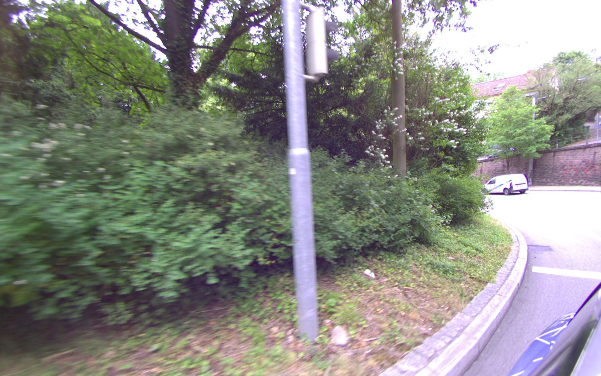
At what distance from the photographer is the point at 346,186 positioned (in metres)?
4.62

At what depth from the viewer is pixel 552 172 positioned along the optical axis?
107 feet

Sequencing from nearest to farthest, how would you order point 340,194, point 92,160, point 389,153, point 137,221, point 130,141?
point 137,221 → point 130,141 → point 92,160 → point 340,194 → point 389,153

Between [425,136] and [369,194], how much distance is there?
12.5 feet

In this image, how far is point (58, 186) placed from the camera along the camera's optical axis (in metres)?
2.90

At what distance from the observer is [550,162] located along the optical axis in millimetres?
32815

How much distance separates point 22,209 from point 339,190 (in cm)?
348

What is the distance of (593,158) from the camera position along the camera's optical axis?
2856 cm

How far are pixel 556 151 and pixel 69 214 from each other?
4154 cm

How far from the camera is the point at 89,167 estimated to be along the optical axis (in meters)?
3.17

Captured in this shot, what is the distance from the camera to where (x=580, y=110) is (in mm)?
37152

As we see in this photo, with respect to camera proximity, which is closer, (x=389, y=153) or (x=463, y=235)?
(x=463, y=235)

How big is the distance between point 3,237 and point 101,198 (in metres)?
0.85

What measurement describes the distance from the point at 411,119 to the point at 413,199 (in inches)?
106

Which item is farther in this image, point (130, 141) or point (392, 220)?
point (392, 220)

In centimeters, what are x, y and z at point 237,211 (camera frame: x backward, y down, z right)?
(-308, 26, -59)

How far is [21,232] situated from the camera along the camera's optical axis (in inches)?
86.5

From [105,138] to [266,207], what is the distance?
6.08 ft

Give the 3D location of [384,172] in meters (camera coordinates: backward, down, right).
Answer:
(-6.62, -0.25, 1.87)

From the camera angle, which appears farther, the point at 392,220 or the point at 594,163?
the point at 594,163

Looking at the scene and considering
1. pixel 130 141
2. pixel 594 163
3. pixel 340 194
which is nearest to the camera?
pixel 130 141

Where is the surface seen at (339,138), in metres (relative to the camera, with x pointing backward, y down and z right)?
(-10.62, -1.49, 1.48)

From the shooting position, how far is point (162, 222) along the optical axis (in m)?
2.88
